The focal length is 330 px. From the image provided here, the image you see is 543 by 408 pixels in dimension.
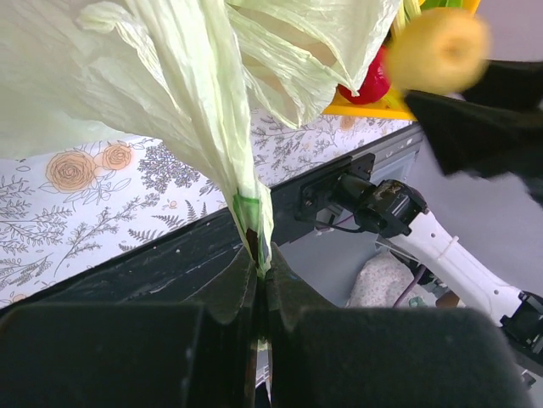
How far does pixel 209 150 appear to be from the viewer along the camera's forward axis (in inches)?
4.71

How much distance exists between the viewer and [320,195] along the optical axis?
22.77 inches

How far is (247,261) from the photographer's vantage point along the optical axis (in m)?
0.112

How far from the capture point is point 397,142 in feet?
2.270

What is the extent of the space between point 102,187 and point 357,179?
407mm

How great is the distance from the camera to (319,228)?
64.5 cm

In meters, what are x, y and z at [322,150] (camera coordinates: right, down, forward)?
(0.092, -0.091, 0.531)

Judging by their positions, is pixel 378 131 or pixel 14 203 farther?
pixel 378 131

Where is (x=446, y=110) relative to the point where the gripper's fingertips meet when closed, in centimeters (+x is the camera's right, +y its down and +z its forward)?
(14.4, -9.3, 10.9)

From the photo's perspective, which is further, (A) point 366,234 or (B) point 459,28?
(A) point 366,234

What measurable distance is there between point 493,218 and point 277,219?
495mm

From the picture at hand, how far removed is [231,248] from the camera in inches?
19.53

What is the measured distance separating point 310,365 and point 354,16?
23.7cm

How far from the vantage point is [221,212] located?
0.448 m

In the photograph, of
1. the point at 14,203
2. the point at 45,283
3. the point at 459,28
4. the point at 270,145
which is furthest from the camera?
the point at 270,145

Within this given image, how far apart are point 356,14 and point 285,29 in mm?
48

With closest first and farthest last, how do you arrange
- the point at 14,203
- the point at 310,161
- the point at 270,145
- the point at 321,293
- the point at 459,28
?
the point at 459,28 → the point at 14,203 → the point at 270,145 → the point at 310,161 → the point at 321,293

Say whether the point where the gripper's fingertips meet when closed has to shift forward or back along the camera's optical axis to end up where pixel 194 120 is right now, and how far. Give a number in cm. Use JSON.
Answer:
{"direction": "back", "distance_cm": 3.3}

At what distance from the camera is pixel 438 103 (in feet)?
0.852

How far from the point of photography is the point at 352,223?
0.729 meters

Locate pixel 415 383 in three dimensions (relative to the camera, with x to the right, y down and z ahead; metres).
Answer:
(0.013, 0.015, 0.029)

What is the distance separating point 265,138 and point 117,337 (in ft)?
1.366

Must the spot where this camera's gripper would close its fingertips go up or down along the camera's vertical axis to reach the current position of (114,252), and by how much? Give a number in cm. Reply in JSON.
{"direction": "down", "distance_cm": 3.2}

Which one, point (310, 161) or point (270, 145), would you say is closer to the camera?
point (270, 145)

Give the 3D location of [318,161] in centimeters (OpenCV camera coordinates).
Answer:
(8.7, -7.4, 53.9)

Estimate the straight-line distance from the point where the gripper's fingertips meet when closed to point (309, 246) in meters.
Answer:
0.518

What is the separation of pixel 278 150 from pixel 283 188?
70mm
